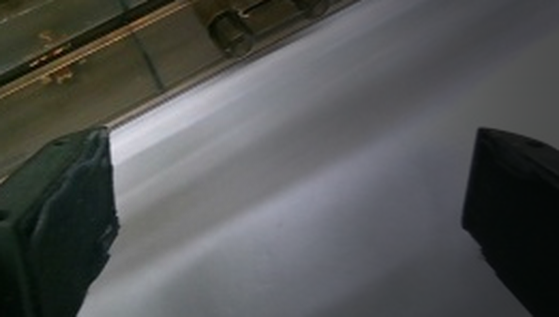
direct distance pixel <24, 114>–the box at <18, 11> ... 3.1 centimetres
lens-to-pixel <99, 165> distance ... 8.8 centimetres
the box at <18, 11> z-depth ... 9.4 centimetres
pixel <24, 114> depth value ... 11.5 centimetres
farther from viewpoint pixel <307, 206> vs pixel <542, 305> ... pixel <307, 206>
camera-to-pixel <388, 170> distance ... 12.8 centimetres
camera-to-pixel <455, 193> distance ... 12.4 centimetres
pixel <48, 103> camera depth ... 11.6 centimetres
